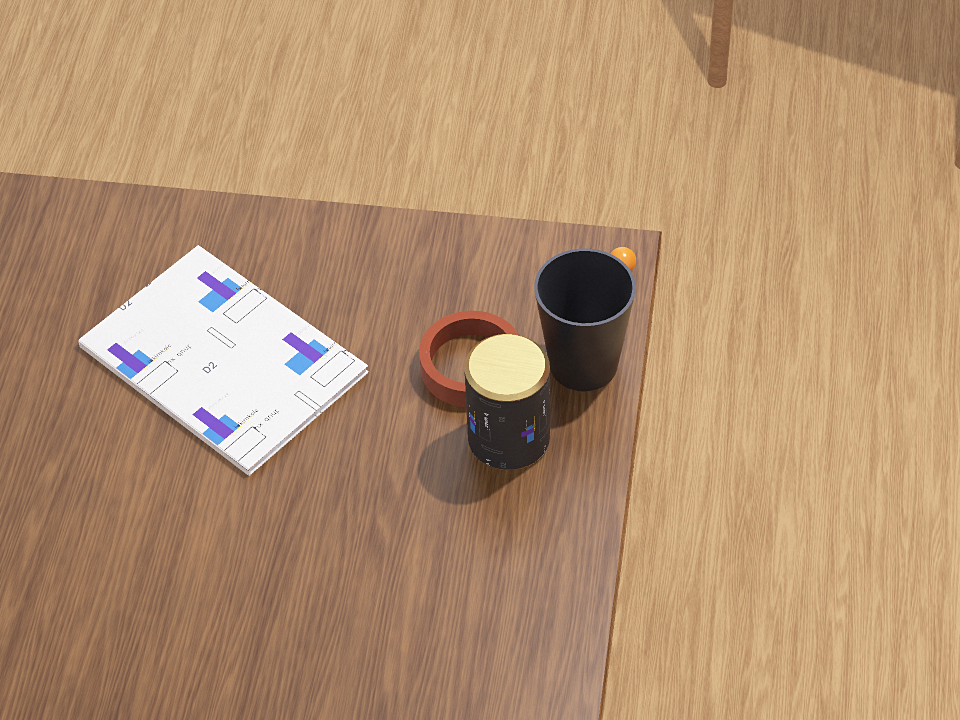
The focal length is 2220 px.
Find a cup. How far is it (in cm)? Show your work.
Location: (584, 299)
Edges: (577, 249), (604, 385)
Size in the image = √((604 - 577)² + (385 - 249)²) = 139 px
Real size ≈ 12.8 cm
Depth = focal length × real size / size in the image = 2220 × 12.8 / 139 = 204.4 cm
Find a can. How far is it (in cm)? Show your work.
Location: (508, 401)
Edges: (507, 334), (507, 469)
Size in the image = 469 - 334 = 135 px
Real size ≈ 12.5 cm
Depth = focal length × real size / size in the image = 2220 × 12.5 / 135 = 205.6 cm
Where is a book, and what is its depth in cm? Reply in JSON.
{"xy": [223, 359], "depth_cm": 206.2}
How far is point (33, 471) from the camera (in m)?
2.001
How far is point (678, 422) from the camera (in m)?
2.882
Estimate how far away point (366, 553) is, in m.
1.937
